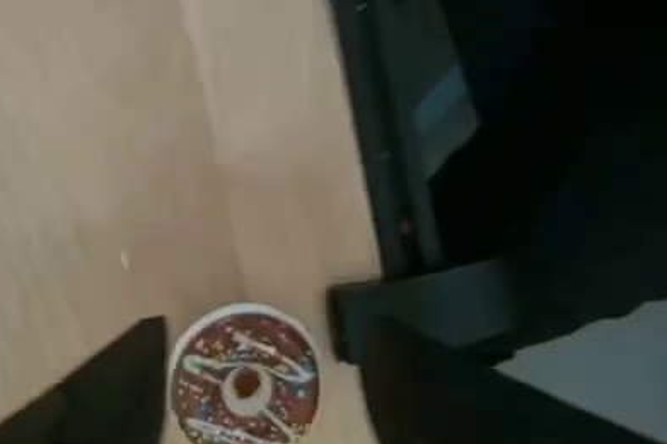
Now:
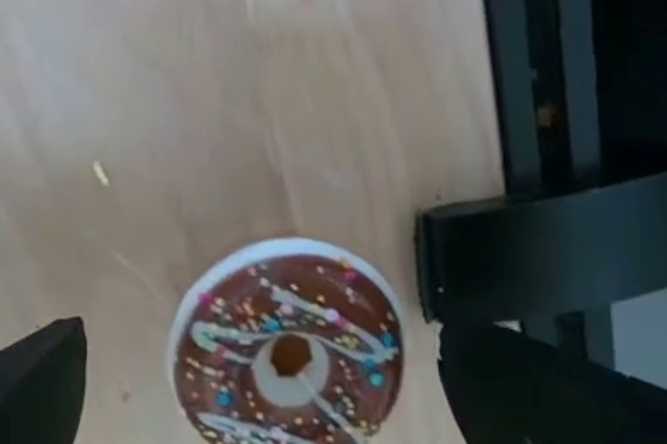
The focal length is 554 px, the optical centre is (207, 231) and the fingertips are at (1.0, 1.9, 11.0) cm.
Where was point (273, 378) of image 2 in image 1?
[235, 397]
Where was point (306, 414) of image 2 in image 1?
[257, 419]
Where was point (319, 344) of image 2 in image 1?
[265, 372]
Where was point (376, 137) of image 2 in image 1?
[299, 239]
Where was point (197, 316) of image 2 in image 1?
[186, 351]
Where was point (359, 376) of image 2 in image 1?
[290, 392]
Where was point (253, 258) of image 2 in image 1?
[222, 314]
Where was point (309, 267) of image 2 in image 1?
[257, 320]
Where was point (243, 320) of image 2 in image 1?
[216, 353]
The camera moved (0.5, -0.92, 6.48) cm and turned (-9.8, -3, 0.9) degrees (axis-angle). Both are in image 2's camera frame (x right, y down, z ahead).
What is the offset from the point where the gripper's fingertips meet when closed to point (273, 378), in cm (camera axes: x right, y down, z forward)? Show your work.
In image 1: (235, 397)
Lens distortion: small
Without the rotation = (235, 397) rotated by (9.8, 3, -0.9) degrees = (265, 298)
Shift in y = 298 − 378 = -80 px
Pixels from centre = 298 − 231 = 67 px
Depth = (focal length × move down − pixels from centre × move ahead) ÷ shift = (554 × (-0.92) − 67 × 6.48) ÷ (-80) = (-509.68 − 434.16) ÷ (-80) = -943.84 ÷ (-80) = 11.8 cm
Right of the camera = (x − centre x) × depth ÷ focal length = (273 − 207) × 11.8 ÷ 554 = 1.4 cm
Down from the camera = (y − centre y) × depth ÷ focal length = (378 − 231) × 11.8 ÷ 554 = 3.1 cm
From the fingertips = (right, down, depth) − fingertips = (1.4, 3.1, 11.8) − (1.0, 1.9, 11.0) = (0.4, 1.2, 0.8) cm
Would the fingertips close on that exact spot? maybe
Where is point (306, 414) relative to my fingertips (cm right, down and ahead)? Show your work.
In image 1: (257, 419)
Lens distortion: small
Without the rotation = (257, 419) rotated by (9.8, 3, -0.9) degrees = (286, 318)
Shift in y = 318 − 414 = -96 px
Pixels from centre = 318 − 231 = 87 px
Depth = (focal length × move down − pixels from centre × move ahead) ÷ shift = (554 × (-0.92) − 87 × 6.48) ÷ (-96) = (-509.68 − 563.76) ÷ (-96) = -1073.44 ÷ (-96) = 11.2 cm
Right of the camera = (x − centre x) × depth ÷ focal length = (306 − 207) × 11.2 ÷ 554 = 2.0 cm
Down from the camera = (y − centre y) × depth ÷ focal length = (414 − 231) × 11.2 ÷ 554 = 3.7 cm
From the fingertips = (right, down, depth) − fingertips = (2.0, 3.7, 11.2) − (1.0, 1.9, 11.0) = (1.0, 1.8, 0.2) cm
Would the fingertips close on that exact spot? maybe
